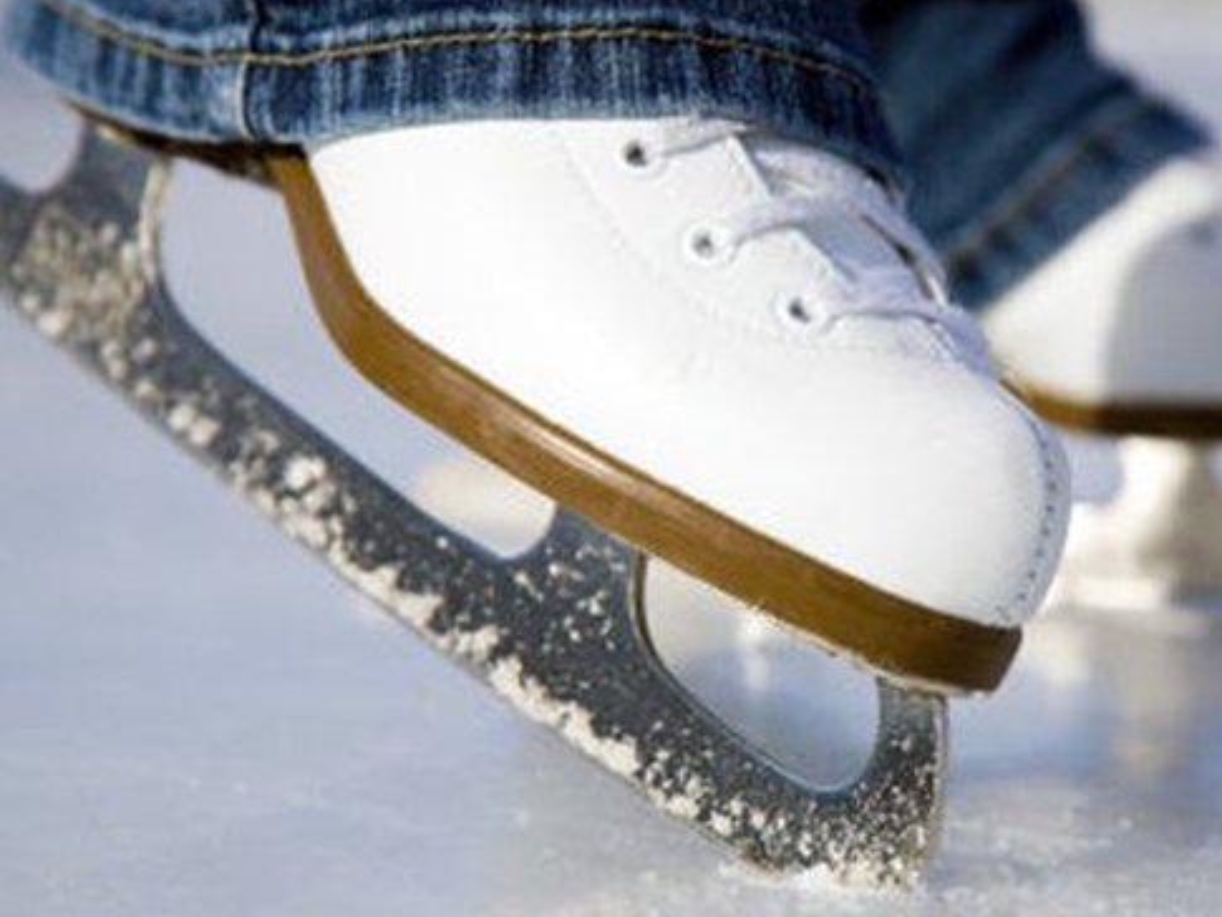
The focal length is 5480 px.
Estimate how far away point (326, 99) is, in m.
1.279
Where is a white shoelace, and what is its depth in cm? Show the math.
Position in the image: (830, 202)
Edges: (673, 119), (978, 346)
Size in the image = sqrt((978 - 673)^2 + (346 - 119)^2) = 380 px
True size ≈ 8.7 cm
Depth = focal length * true size / size in the image = 5480 * 8.7 / 380 = 125.5 cm
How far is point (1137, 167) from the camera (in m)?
1.644
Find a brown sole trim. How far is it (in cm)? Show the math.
Position in the image: (636, 495)
Edges: (265, 162), (983, 691)
Size in the image = sqrt((983 - 265)^2 + (691 - 162)^2) = 892 px
True size ≈ 19.7 cm
Depth = focal length * true size / size in the image = 5480 * 19.7 / 892 = 121.0 cm
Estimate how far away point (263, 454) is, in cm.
130.4
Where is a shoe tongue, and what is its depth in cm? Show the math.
Position in the image: (812, 182)
Edges: (762, 137), (920, 285)
Size in the image = sqrt((920 - 762)^2 + (285 - 137)^2) = 216 px
True size ≈ 5.0 cm
Depth = focal length * true size / size in the image = 5480 * 5.0 / 216 = 126.9 cm
